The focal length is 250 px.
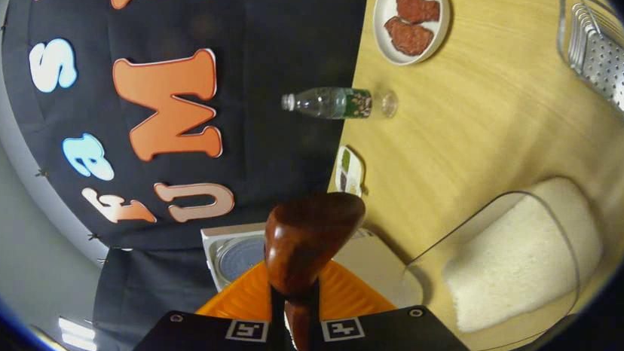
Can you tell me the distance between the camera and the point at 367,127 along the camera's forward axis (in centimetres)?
59.5

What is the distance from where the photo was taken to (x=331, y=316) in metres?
0.09

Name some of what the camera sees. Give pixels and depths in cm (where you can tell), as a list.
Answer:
- cooker (369,262)
- metal chopstick holder (607,59)
- wooden table (486,119): 25.1 cm
- small dish (348,169): 71.2 cm
- water bottle (331,102)

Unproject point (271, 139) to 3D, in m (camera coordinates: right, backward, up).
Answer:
(-0.124, -0.725, 0.124)

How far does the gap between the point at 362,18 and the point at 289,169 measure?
0.60 metres

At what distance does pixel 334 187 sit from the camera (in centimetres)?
89.2

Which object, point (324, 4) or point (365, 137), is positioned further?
point (365, 137)

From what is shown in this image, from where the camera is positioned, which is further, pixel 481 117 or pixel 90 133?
pixel 90 133

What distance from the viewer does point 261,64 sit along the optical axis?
1.755ft

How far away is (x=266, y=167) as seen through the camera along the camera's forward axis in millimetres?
808

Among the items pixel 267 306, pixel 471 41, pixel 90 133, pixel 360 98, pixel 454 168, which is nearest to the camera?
pixel 267 306

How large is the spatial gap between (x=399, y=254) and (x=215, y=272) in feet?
1.36

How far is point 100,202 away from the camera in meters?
0.72

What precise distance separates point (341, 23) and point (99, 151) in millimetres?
882

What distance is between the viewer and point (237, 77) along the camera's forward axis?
54.8 centimetres

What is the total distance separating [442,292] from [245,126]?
68.5 centimetres

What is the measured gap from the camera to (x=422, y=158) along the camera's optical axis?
1.342 feet

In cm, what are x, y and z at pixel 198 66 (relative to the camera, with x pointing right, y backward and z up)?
(-28.1, -49.2, 30.2)
